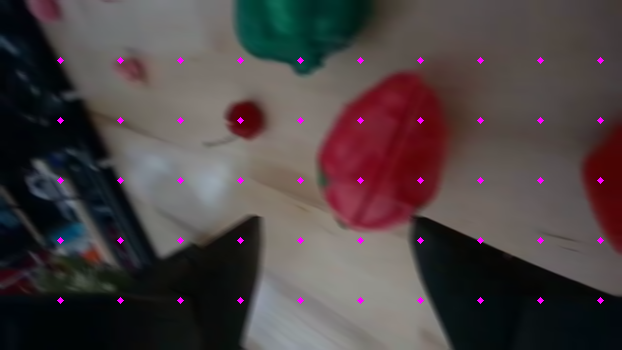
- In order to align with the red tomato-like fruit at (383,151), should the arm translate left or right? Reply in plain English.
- Right, no doubt.
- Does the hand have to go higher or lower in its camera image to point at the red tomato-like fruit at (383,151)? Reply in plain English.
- Go up.
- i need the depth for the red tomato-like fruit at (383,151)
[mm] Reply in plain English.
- Its depth is about 103 mm.
